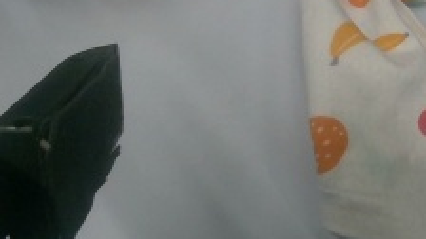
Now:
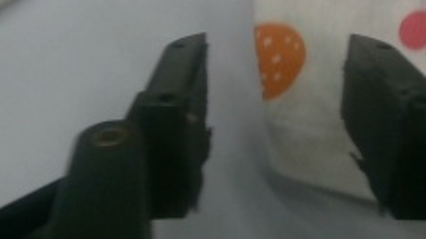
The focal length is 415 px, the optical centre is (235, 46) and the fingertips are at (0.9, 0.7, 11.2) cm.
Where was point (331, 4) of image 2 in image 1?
[366, 102]
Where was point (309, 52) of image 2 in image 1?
[350, 138]
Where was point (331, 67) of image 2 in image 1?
[367, 149]
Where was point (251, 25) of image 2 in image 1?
[307, 117]
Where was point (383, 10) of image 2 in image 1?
[405, 106]
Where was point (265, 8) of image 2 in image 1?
[317, 105]
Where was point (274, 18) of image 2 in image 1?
[324, 112]
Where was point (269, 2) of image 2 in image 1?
[319, 101]
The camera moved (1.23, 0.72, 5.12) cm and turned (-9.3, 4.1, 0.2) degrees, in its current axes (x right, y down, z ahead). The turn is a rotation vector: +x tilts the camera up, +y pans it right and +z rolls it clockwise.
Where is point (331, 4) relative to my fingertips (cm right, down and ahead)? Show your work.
In image 1: (366, 102)
Lens distortion: small
Without the rotation = (366, 102) rotated by (9.3, -4.1, -0.2) degrees = (333, 33)
Disparity in y = 33 - 4 = 29 px
Pixels from centre = 33 - 46 = -13 px
Depth = (focal length * move down - pixels from centre * move ahead) / disparity = (415 * 0.72 - (-13) * 5.12) / 29 = (298.8 - (-66.56)) / 29 = 365.36 / 29 = 12.6 cm
Right of the camera = (x - centre x) * depth / focal length = (331 - 235) * 12.6 / 415 = 2.9 cm
Down from the camera = (y - centre y) * depth / focal length = (4 - 46) * 12.6 / 415 = -1.3 cm
Offset = (right, down, depth) - fingertips = (2.9, -1.3, 12.6) - (0.9, 0.7, 11.2) = (2.0, -2.0, 1.4) cm
Would the fingertips close on that exact spot? no
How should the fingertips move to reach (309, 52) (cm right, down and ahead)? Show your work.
In image 1: (350, 138)
Lens distortion: small
Without the rotation = (350, 138) rotated by (9.3, -4.1, -0.2) degrees = (317, 68)
Disparity in y = 68 - 52 = 16 px
Pixels from centre = 68 - 46 = 22 px
Depth = (focal length * move down - pixels from centre * move ahead) / disparity = (415 * 0.72 - 22 * 5.12) / 16 = (298.8 - 112.64) / 16 = 186.16 / 16 = 11.6 cm
Right of the camera = (x - centre x) * depth / focal length = (309 - 235) * 11.6 / 415 = 2.1 cm
Down from the camera = (y - centre y) * depth / focal length = (52 - 46) * 11.6 / 415 = 0.2 cm
Offset = (right, down, depth) - fingertips = (2.1, 0.2, 11.6) - (0.9, 0.7, 11.2) = (1.2, -0.5, 0.4) cm
Would the fingertips close on that exact spot? yes
